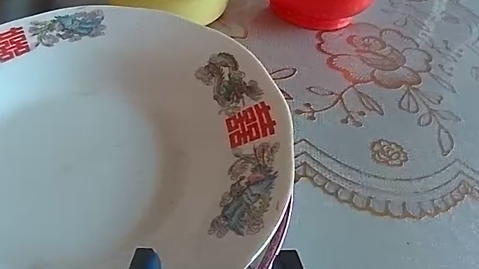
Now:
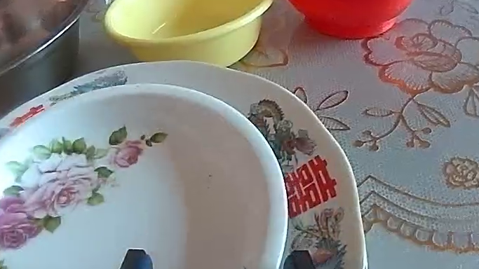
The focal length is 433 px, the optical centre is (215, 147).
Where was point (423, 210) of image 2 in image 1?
[348, 175]
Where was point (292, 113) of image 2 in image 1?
[246, 66]
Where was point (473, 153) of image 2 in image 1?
[400, 139]
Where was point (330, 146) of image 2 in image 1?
[276, 97]
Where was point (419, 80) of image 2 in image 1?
[363, 72]
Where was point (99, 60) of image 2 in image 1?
[76, 1]
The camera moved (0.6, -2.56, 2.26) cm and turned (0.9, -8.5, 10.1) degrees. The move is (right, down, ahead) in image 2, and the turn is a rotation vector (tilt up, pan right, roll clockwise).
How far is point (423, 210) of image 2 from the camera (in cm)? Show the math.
In image 1: (348, 175)
Lens distortion: too large to triangulate
Depth ~ 17.6 cm
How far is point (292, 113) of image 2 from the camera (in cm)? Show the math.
In image 1: (246, 66)
Lens distortion: small
With the camera's turn undone = (246, 66) rotated by (-0.9, 8.5, -10.1) degrees = (297, 62)
Shift in y = 62 - 113 = -51 px
Pixels from centre = 62 - 147 = -85 px
Depth = (focal length * move down - pixels from centre * move ahead) / shift = (433 * (-2.56) - (-85) * 2.26) / (-51) = (-1108.48 - (-192.1)) / (-51) = -916.38 / (-51) = 18.0 cm
